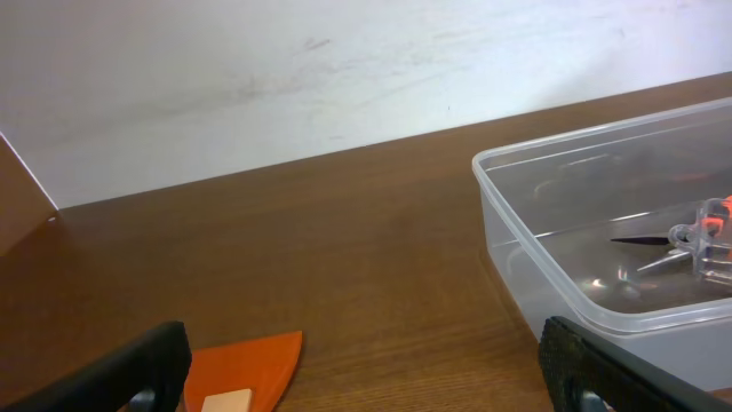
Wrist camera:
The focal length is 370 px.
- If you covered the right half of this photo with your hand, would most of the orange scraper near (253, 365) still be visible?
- yes
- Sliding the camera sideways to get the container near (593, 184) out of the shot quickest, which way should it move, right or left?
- left
